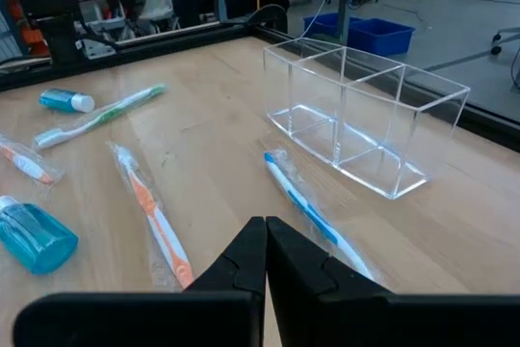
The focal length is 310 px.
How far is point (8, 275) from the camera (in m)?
0.221
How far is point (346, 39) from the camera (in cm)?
285.8
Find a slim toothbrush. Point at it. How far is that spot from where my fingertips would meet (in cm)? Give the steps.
Where the fingertips would meet: at (263, 229), depth ~ 10.9 cm
Slim toothbrush: at (51, 138), depth ~ 35.6 cm
Forward = object depth - fingertip depth = 35.6 - 10.9 = 24.7 cm
Right of the fingertips ~ -21.9 cm
Down from the fingertips ~ -6.2 cm
Distance = sqrt(forward**2 + right**2 + down**2) = sqrt(24.7**2 + (-21.9)**2 + (-6.2)**2) = 33.6 cm
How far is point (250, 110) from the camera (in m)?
0.386
